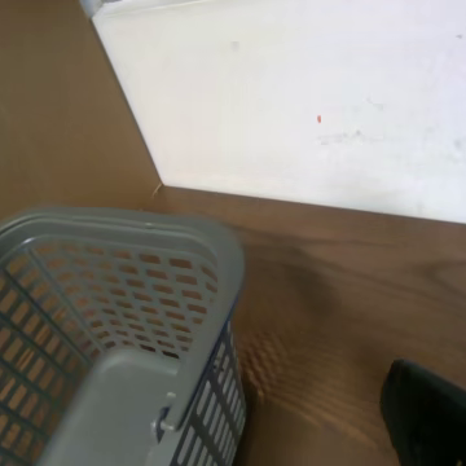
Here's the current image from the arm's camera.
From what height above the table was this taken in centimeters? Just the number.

52.2

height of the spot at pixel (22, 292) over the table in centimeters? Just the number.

21.2

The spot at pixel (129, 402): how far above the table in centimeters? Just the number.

2.4

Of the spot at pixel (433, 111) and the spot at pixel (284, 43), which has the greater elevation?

spot at pixel (284, 43)

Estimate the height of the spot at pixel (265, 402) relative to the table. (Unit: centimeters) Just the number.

0.0

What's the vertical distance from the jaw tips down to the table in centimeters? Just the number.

43.6

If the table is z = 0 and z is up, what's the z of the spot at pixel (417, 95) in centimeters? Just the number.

20.5

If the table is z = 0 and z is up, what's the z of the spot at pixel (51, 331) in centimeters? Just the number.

14.0

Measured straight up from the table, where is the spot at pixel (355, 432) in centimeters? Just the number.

0.0

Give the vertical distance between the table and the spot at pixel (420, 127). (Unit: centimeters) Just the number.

15.9

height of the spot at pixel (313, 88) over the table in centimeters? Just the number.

21.6

